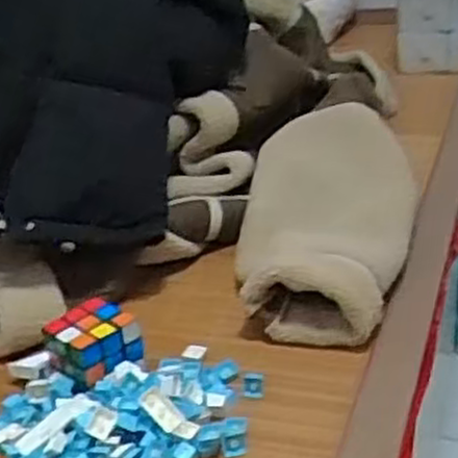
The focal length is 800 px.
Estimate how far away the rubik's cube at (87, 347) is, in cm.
69.7
